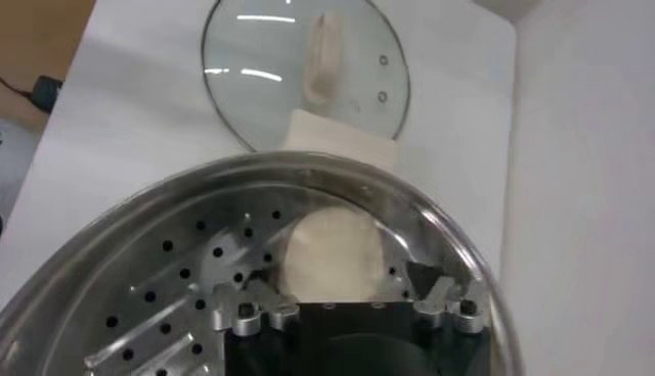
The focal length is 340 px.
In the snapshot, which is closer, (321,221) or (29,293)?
(29,293)

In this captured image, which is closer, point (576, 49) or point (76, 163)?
point (76, 163)

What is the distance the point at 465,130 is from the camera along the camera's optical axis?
0.515 metres

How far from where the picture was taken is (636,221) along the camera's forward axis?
376 mm

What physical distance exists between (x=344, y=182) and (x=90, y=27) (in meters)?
0.360

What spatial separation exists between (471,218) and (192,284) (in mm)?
403

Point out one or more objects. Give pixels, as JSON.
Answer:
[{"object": "glass lid", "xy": [307, 71]}]

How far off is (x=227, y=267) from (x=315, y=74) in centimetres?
25.0

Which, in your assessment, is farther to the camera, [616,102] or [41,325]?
[616,102]

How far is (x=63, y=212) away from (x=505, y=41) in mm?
675

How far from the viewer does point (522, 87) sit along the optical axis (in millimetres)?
560

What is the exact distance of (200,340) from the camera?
8.83 inches

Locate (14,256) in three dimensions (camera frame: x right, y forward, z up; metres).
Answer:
(-0.299, 0.317, -0.060)

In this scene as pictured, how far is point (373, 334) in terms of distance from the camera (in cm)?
14.1

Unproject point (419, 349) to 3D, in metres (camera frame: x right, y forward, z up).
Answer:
(0.036, 0.136, -0.063)

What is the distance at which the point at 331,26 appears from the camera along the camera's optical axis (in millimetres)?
388

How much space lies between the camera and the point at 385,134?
0.466 metres

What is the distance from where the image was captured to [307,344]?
13.9 centimetres
